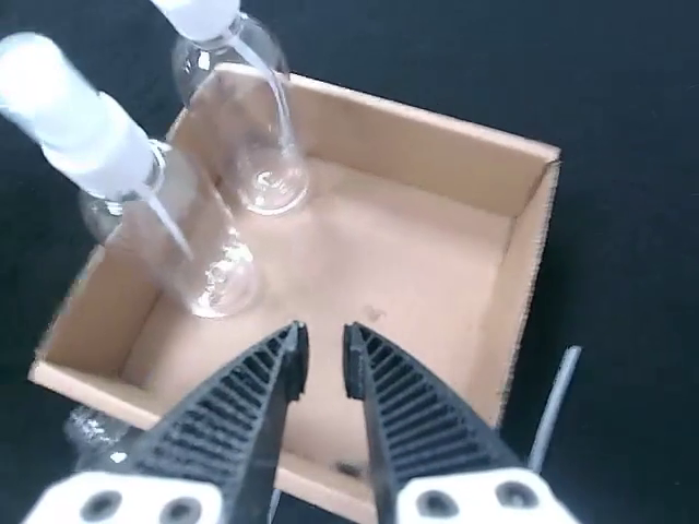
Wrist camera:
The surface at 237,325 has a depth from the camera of 223 mm.
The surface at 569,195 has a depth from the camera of 235 mm.
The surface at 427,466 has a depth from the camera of 82 mm.
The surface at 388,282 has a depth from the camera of 225 mm.
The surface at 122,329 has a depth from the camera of 214 mm.
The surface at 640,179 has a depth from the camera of 235 mm.
